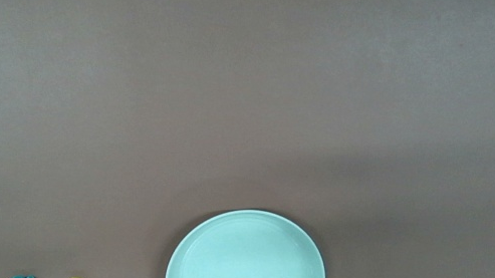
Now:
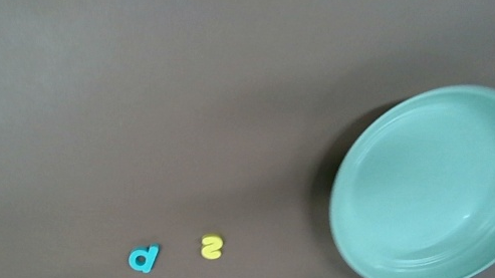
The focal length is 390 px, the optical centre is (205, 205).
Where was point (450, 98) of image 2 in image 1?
[262, 217]
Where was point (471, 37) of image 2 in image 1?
[284, 178]
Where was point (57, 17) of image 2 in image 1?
out of view
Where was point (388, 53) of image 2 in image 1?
[225, 175]
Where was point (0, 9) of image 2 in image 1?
out of view
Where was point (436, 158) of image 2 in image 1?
[253, 256]
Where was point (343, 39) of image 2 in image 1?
[194, 159]
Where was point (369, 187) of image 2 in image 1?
[201, 267]
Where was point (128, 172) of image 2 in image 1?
[20, 216]
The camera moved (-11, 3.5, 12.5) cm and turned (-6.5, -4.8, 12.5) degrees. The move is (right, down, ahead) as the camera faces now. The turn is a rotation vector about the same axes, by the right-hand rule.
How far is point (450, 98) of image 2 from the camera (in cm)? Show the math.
Same point in image 1: (262, 217)
Lens distortion: small
Corrected for the turn = (262, 217) rotated by (6.5, 4.8, -12.5) degrees = (292, 156)
Shift in x = 292 - 450 = -158 px
Pixels from centre = 292 - 205 = 87 px
Depth = (focal length × move right - pixels from centre × move ahead) / shift = (390 × (-11) - 87 × 12.5) / (-158) = (-4290 - 1087.5) / (-158) = -5377.5 / (-158) = 34.0 cm
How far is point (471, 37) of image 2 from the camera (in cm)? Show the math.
Same point in image 1: (284, 178)
Lens distortion: small
Corrected for the turn = (284, 178) rotated by (6.5, 4.8, -12.5) degrees = (307, 111)
Shift in x = 307 - 471 = -164 px
Pixels from centre = 307 - 205 = 102 px
Depth = (focal length × move right - pixels from centre × move ahead) / shift = (390 × (-11) - 102 × 12.5) / (-164) = (-4290 - 1275) / (-164) = -5565 / (-164) = 33.9 cm
